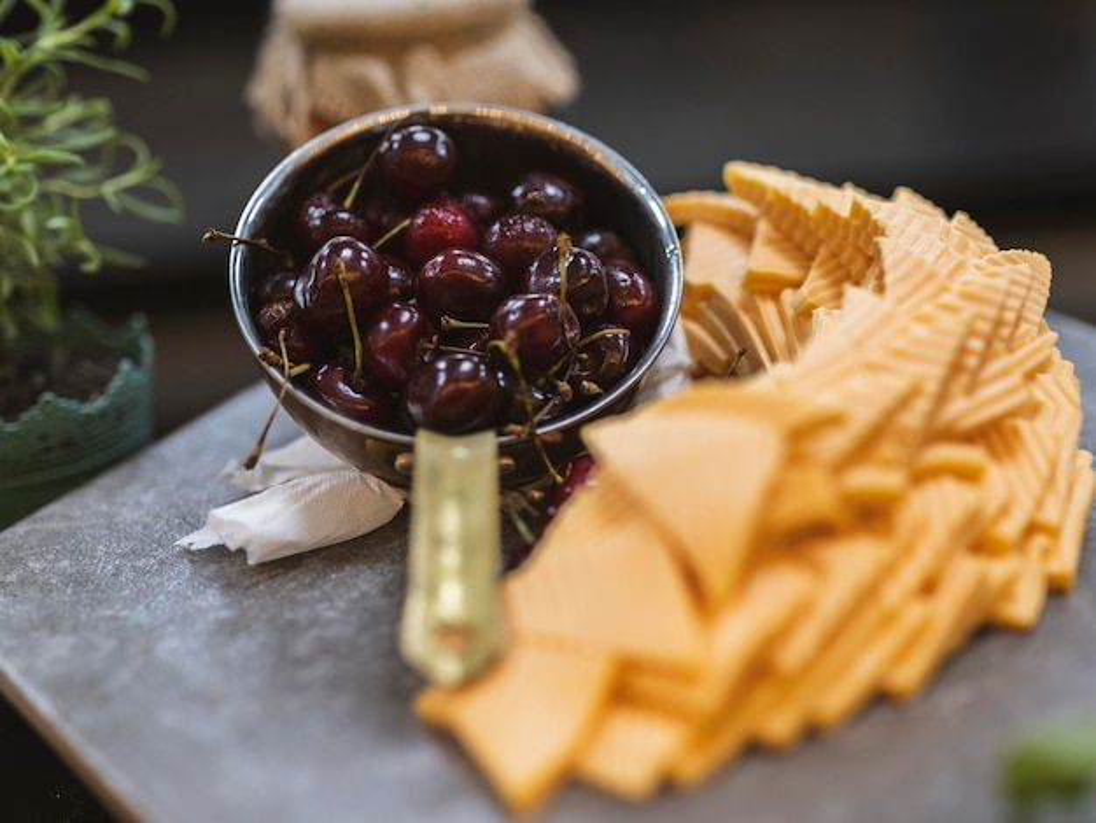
What's the depth to the metal bowl at pixel x=489, y=160 in meters? Answer: Approximately 0.515 meters
At what distance from the camera does the pile of cherries appear in meters? Answer: Approximately 0.455 meters
Could you tell me whether the pile of cherries would fit into a gap 0.06 meters wide? (yes/no) Answer: No
